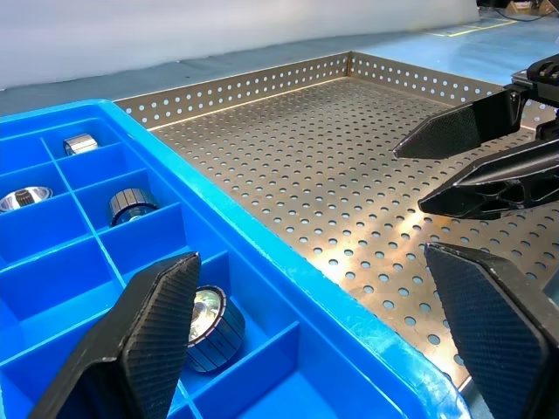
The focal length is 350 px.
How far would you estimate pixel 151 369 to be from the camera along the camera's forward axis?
0.230ft

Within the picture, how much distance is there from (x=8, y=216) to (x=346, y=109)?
1.268 ft

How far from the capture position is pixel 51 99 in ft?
1.662

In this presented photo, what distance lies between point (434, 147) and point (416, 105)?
0.941 ft

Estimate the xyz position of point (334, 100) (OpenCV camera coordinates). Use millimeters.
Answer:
(75, -162, 485)

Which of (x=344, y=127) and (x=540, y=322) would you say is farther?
(x=344, y=127)

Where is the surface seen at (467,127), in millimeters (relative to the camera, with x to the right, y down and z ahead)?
(116, -55, 211)

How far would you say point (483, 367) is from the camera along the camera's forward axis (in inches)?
3.03

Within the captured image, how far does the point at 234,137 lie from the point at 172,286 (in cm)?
32.7

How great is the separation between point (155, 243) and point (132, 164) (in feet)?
0.307

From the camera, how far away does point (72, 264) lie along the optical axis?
0.616ft

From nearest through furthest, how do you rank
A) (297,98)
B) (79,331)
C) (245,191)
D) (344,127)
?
(79,331) → (245,191) → (344,127) → (297,98)

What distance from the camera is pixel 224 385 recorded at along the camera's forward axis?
0.130 metres

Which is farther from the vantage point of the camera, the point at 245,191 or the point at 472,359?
the point at 245,191

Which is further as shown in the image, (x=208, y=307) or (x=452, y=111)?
(x=452, y=111)

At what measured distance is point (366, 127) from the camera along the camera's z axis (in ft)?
1.360

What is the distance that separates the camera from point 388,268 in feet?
0.749

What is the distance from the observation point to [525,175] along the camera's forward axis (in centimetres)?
13.3

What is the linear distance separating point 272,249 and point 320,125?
297 millimetres

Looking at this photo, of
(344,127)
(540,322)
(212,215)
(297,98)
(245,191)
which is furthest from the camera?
(297,98)

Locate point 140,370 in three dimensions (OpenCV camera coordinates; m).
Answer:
(-0.027, 0.030, 0.065)

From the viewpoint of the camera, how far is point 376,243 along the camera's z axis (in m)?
0.248

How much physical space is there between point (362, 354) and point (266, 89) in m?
0.442
